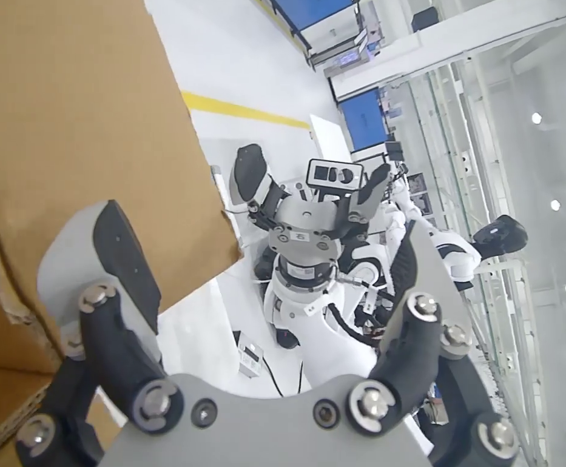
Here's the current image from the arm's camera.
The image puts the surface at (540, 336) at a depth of 6.0 meters.
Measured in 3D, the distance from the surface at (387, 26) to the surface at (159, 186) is 6.4 meters.
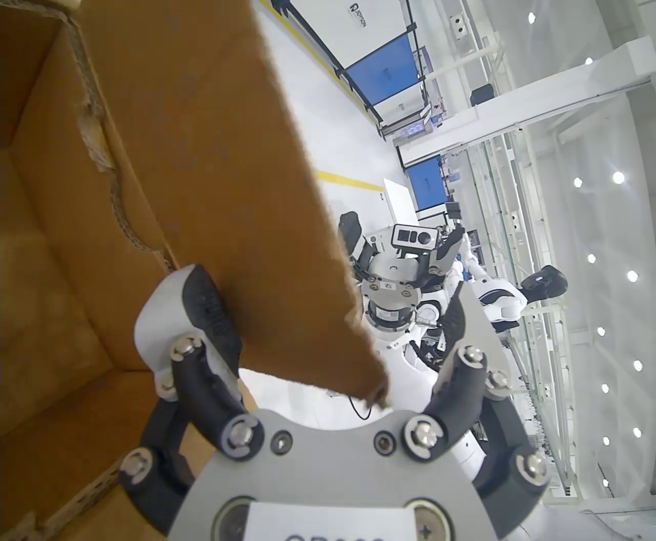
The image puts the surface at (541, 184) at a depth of 5.2 meters.
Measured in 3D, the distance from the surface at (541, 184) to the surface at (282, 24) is 5.9 meters.
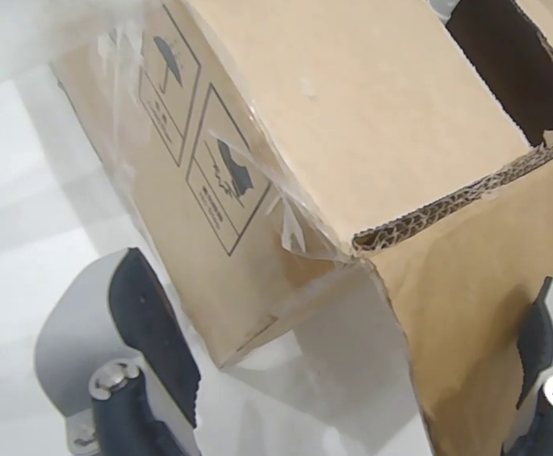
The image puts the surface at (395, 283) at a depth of 0.1 meters.
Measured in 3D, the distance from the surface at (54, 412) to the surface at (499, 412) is 0.2 meters.
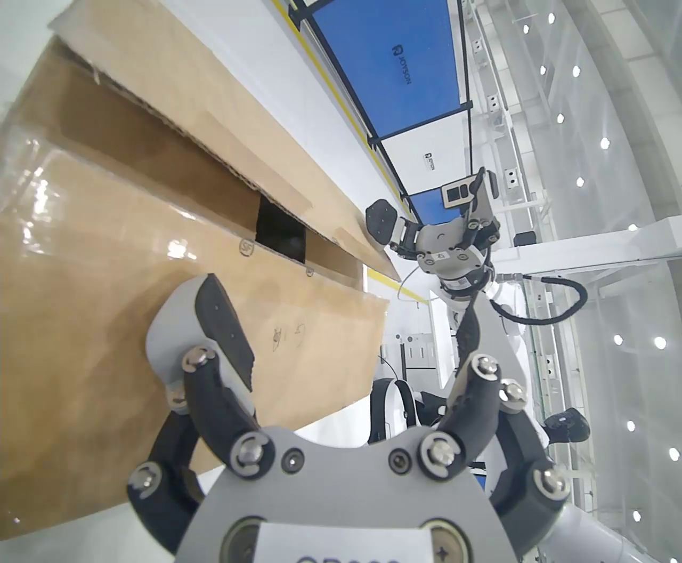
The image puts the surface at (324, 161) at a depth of 2.0 meters.
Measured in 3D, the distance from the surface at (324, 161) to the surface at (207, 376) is 2.2 meters.
